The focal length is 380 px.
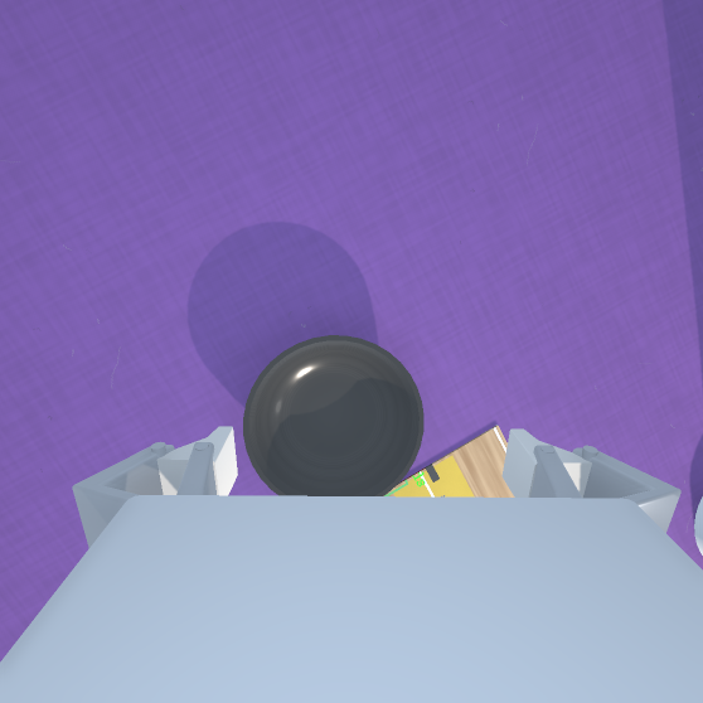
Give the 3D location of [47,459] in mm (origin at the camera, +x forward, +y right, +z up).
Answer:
(232, -185, -66)

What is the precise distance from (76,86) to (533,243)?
0.29 m

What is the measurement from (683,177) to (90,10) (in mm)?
380

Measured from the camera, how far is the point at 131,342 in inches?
9.09

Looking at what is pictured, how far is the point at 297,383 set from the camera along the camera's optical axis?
23.9 cm

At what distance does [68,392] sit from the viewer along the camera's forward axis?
0.754 feet

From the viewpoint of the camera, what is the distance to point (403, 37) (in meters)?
0.23

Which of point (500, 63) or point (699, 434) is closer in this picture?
point (500, 63)

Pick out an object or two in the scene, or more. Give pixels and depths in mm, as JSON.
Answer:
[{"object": "bowl", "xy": [333, 420], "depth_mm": 246}]

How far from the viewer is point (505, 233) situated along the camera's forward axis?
9.85 inches

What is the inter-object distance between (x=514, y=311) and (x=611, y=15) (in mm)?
196

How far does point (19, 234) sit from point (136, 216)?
0.07 m

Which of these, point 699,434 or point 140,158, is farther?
point 699,434

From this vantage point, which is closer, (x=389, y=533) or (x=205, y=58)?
(x=389, y=533)

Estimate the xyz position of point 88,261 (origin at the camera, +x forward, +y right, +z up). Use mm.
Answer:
(224, -154, 52)

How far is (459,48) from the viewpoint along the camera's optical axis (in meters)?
0.23

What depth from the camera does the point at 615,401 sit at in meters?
0.27

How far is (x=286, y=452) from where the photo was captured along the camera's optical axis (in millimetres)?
239
